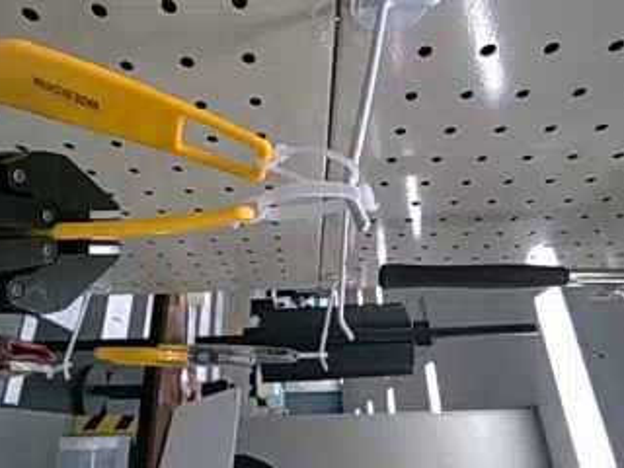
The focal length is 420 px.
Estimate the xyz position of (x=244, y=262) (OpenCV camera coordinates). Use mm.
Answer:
(-70, 29, 432)

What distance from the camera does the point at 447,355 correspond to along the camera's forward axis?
12.305ft

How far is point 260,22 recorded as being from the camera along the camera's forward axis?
17.9 cm

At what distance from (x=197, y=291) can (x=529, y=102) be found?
40.3cm

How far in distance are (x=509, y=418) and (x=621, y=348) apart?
733 millimetres

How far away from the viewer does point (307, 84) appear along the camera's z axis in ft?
0.699

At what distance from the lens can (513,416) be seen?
253.2 centimetres

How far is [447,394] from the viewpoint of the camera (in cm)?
357.7

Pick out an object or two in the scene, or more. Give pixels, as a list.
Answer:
- white hook (369, 106)

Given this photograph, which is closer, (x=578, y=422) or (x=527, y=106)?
(x=527, y=106)

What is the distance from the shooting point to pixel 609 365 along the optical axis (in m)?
2.494

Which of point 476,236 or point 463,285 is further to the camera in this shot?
point 476,236

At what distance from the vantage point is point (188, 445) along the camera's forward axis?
1.011 m

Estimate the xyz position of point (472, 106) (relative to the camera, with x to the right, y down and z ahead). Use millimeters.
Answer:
(87, -70, 234)

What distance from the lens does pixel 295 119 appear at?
236 millimetres

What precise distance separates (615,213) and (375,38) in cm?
30.6

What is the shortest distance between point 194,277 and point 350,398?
3882 millimetres

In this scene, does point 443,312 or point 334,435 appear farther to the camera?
point 443,312
